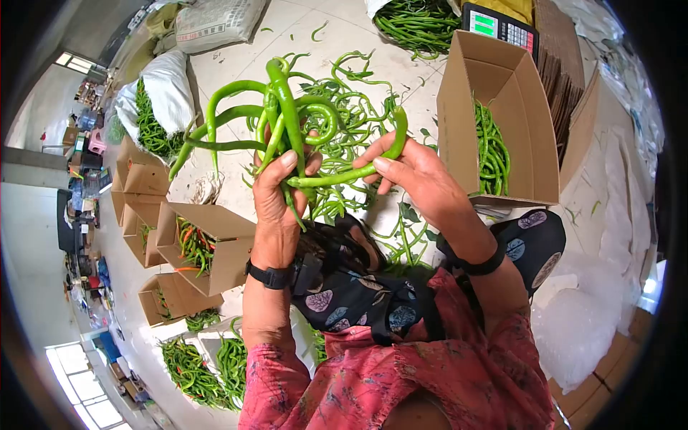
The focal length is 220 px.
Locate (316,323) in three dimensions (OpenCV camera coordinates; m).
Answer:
(-0.041, 0.256, 0.418)

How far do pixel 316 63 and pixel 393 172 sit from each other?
2.850ft

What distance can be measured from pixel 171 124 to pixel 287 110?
1.094 m

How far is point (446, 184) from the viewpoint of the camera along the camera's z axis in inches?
7.88

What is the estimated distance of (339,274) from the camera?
405 mm

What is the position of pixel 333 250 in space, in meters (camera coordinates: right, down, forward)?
(-0.005, 0.092, 0.424)

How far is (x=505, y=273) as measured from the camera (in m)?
0.213

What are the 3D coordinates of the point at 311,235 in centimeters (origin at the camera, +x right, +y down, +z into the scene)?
(-4.5, 6.1, 40.6)

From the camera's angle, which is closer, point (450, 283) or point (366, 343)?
point (366, 343)

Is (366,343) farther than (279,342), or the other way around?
(366,343)

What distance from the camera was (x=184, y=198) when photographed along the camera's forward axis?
1043mm

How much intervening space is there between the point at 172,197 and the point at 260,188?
4.048 ft

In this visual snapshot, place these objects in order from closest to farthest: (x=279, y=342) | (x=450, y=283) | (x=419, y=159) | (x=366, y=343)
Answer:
(x=419, y=159), (x=279, y=342), (x=366, y=343), (x=450, y=283)

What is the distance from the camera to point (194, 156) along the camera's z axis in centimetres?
102.0

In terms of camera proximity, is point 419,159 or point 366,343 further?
point 366,343

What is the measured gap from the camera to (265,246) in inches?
11.20

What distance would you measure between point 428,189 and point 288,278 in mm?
231

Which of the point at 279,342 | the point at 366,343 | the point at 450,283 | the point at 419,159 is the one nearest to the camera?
the point at 419,159

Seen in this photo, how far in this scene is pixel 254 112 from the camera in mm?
224

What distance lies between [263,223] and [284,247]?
47 mm

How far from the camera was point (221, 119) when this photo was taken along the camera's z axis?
7.97 inches

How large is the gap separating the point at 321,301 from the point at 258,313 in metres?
0.133

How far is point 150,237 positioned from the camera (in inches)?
25.87
